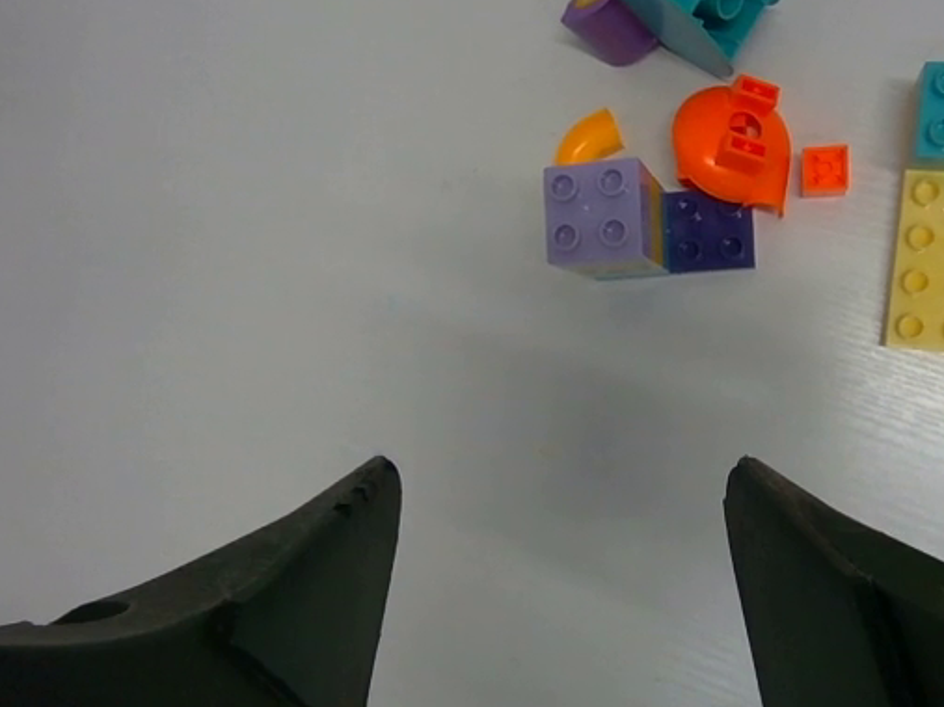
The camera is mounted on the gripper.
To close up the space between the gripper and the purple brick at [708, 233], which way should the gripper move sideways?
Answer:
right
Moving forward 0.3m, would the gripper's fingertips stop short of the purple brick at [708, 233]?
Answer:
no
